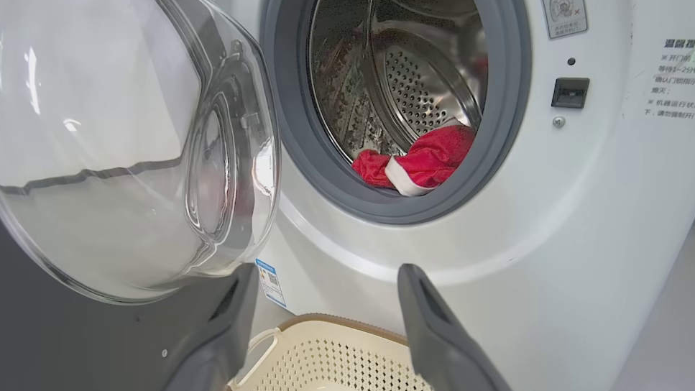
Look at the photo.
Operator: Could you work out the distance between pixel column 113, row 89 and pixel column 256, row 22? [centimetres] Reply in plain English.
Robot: Close to 29.9cm.
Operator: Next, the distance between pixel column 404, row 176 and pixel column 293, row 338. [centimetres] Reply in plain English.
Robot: That's roughly 30.7cm.
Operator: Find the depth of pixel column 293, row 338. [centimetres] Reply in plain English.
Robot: Estimated at 54.3cm.
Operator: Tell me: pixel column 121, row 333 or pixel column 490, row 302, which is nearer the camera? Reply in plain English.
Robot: Pixel column 121, row 333.
